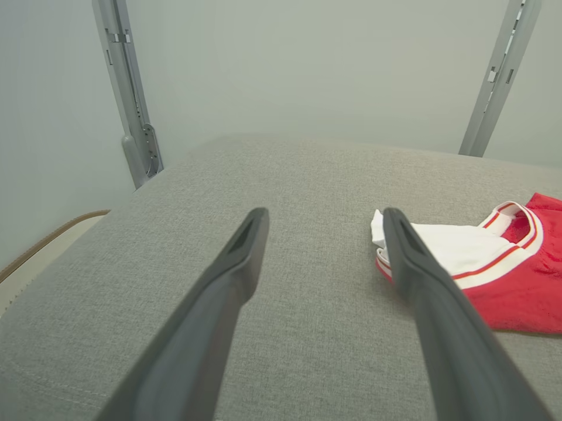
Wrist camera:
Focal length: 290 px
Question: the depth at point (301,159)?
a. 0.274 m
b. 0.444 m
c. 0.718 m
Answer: b

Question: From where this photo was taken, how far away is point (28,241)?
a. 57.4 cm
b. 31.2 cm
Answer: a

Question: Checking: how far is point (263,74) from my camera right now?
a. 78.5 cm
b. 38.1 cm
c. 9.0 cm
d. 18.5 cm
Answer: a

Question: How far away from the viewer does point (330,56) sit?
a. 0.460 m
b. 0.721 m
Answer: b

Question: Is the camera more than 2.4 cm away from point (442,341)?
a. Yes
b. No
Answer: a

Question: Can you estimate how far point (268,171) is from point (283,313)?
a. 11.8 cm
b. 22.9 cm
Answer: b

